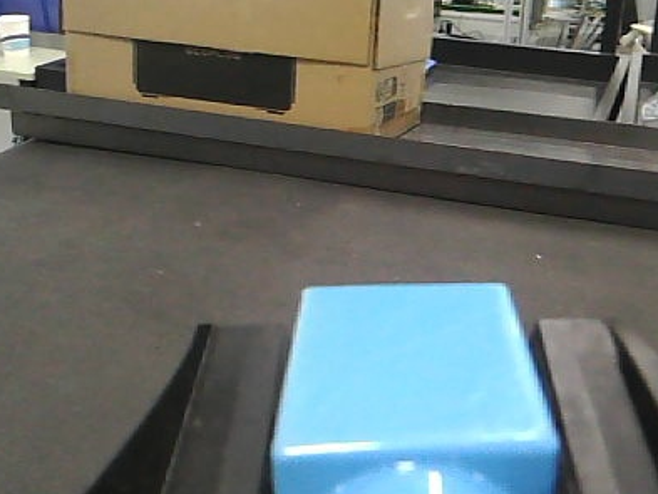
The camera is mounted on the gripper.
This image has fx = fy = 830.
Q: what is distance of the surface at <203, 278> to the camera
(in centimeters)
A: Estimated at 87.0 centimeters.
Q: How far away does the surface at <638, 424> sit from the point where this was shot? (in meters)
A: It's 0.089 meters away.
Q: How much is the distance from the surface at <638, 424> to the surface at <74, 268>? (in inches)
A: About 33.8 inches, straight-line.
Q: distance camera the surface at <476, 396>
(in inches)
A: 3.6 inches or so.
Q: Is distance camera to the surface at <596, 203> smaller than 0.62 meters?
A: no
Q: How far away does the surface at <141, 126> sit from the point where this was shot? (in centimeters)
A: Maybe 114.5 centimeters.
